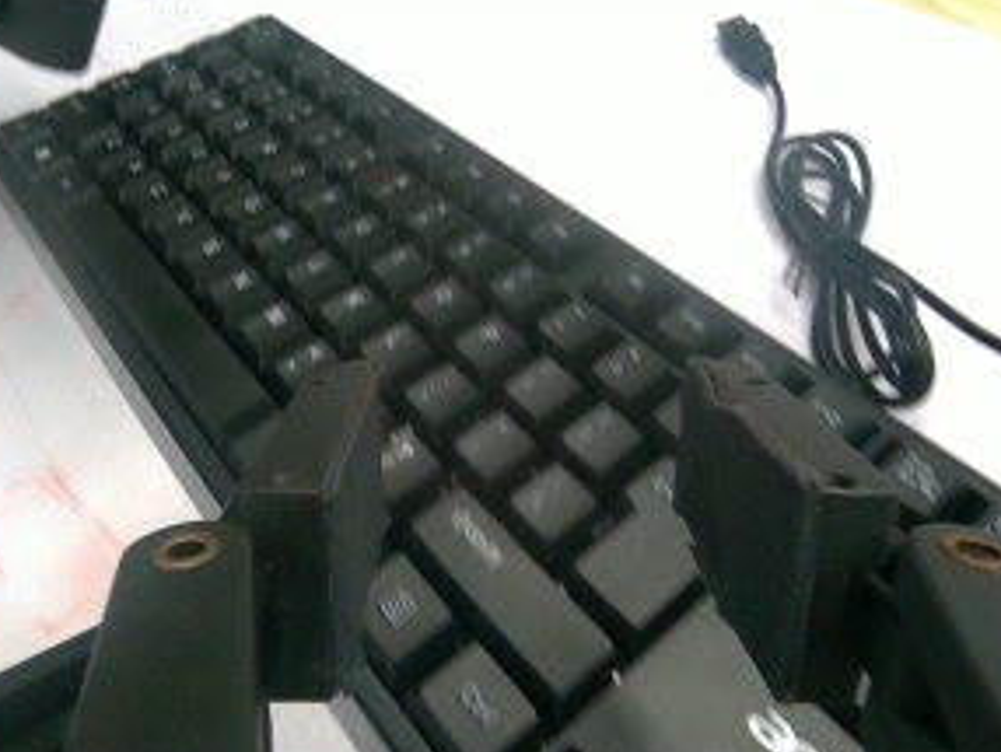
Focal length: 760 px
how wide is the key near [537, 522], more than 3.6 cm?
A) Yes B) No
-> B) No
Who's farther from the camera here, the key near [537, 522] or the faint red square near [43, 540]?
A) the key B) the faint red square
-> B) the faint red square
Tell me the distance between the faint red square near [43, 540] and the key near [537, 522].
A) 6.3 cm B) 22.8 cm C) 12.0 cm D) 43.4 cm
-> C) 12.0 cm
